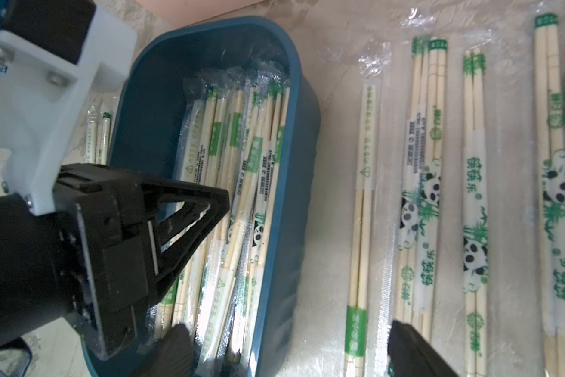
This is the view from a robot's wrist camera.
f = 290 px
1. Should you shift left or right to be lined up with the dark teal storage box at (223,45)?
Left.
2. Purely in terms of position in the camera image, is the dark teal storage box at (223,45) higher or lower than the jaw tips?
Higher.
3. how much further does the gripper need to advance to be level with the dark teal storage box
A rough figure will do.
About 17 cm.
